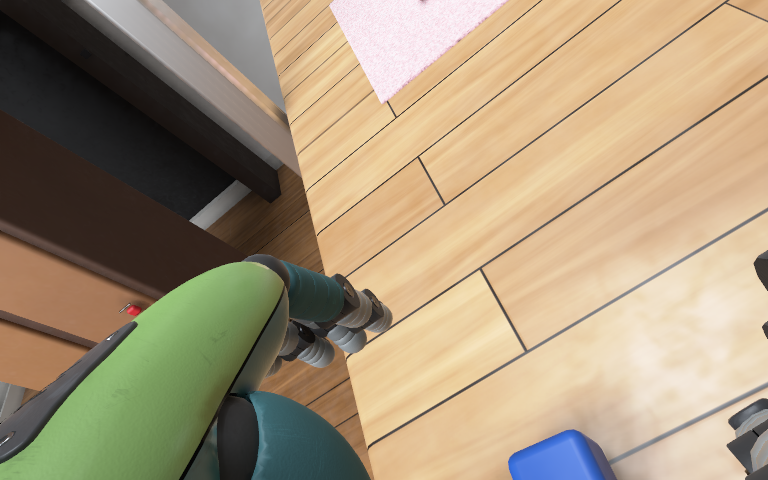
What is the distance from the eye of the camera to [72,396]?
8.2 centimetres

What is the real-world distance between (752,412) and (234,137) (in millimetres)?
2570

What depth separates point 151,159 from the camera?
8.225 ft

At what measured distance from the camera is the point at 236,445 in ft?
0.288

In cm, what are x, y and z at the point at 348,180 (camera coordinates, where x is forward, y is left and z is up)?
(61.1, 4.5, 7.6)

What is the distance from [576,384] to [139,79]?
215.8 cm

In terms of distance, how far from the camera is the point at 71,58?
181.5 cm

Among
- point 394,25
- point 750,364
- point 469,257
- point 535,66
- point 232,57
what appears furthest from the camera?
point 232,57

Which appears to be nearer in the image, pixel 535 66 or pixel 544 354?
pixel 544 354

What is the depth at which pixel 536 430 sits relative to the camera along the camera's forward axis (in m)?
0.335

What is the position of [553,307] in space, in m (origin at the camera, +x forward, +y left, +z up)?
(0.371, -0.131, -0.052)

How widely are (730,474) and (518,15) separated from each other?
50.1cm

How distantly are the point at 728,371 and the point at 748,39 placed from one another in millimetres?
271

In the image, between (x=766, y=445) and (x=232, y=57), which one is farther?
(x=232, y=57)

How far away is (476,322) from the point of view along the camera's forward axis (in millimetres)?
404

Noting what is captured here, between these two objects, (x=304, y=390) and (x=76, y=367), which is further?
(x=304, y=390)

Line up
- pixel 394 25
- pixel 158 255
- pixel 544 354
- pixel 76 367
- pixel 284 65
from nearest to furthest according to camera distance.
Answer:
pixel 76 367
pixel 544 354
pixel 394 25
pixel 284 65
pixel 158 255

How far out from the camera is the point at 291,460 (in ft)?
0.298

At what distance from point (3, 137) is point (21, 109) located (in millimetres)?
1069

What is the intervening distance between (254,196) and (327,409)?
4.613ft

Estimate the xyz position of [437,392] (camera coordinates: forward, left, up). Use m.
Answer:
(0.394, -0.044, -0.125)

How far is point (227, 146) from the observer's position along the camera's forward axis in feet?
7.562

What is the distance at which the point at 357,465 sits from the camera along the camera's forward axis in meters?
0.104
